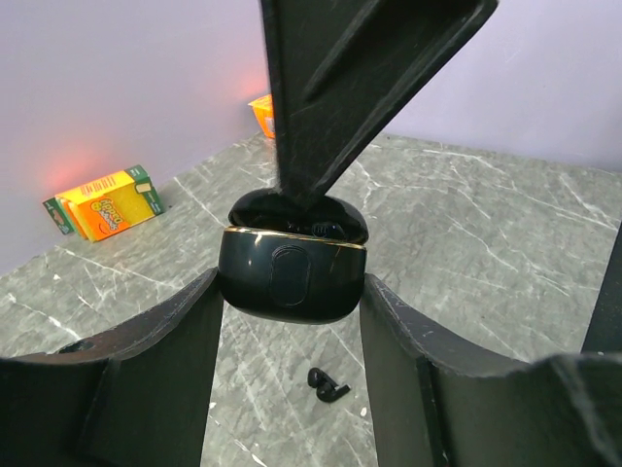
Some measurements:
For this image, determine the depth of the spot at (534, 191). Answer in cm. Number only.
54.9
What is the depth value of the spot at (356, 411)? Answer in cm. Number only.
33.5
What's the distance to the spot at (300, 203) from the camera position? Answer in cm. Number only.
13.0
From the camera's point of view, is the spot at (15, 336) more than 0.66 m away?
no
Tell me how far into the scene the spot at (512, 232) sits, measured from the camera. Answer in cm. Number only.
48.6
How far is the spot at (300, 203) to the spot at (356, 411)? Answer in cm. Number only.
26.7
